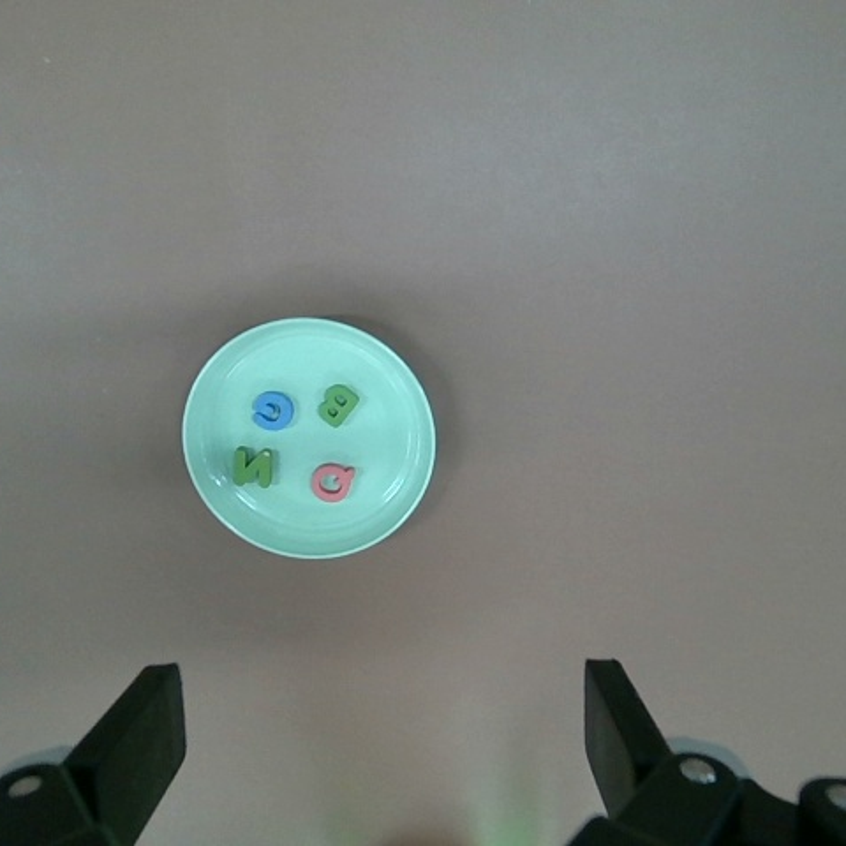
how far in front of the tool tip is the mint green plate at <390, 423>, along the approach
39.2 cm from the fingertips.

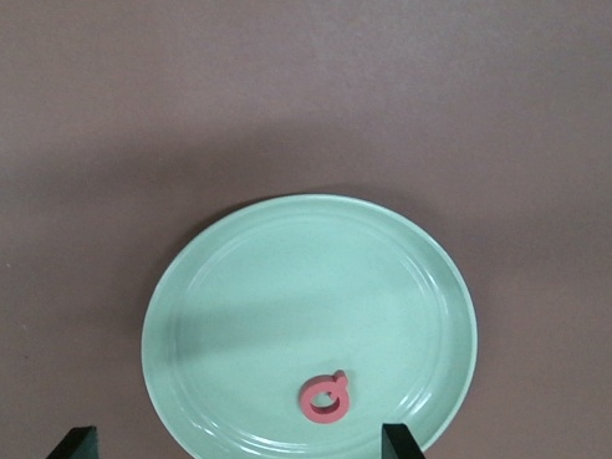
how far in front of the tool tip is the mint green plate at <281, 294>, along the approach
13.3 cm from the fingertips.

